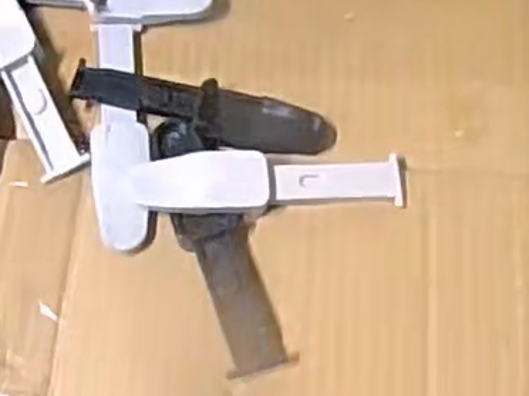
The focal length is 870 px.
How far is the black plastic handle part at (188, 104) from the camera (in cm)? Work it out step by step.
Edge pixels: (76, 71), (327, 150)
Actual size ≈ 10.6 cm
Size in the image = √((327 - 76)² + (150 - 71)²) = 263 px
Depth = focal length · actual size / size in the image = 870 · 10.6 / 263 = 35.1 cm
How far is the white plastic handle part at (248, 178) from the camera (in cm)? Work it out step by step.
Edge pixels: (128, 185), (402, 175)
Actual size ≈ 10.5 cm
Size in the image = √((402 - 128)² + (185 - 175)²) = 274 px
Depth = focal length · actual size / size in the image = 870 · 10.5 / 274 = 33.3 cm
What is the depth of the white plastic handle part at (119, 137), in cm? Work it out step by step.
Edge pixels: (111, 23), (126, 252)
Actual size ≈ 9.1 cm
Size in the image = √((126 - 111)² + (252 - 23)²) = 229 px
Depth = focal length · actual size / size in the image = 870 · 9.1 / 229 = 34.6 cm
